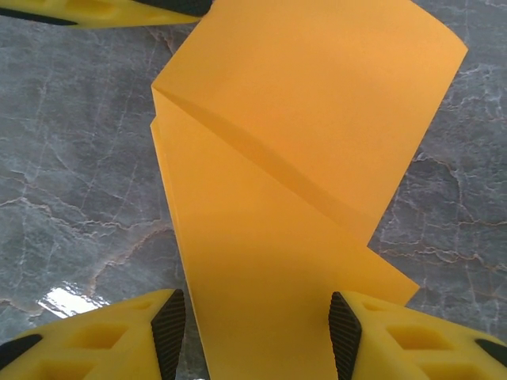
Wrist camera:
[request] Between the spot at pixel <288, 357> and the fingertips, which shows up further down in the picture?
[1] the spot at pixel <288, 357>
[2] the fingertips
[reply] [1]
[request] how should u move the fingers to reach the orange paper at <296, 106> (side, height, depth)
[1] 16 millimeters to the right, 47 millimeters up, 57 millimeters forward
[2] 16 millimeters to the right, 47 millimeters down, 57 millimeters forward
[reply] [1]
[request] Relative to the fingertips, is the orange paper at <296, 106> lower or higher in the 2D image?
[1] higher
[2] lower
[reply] [1]
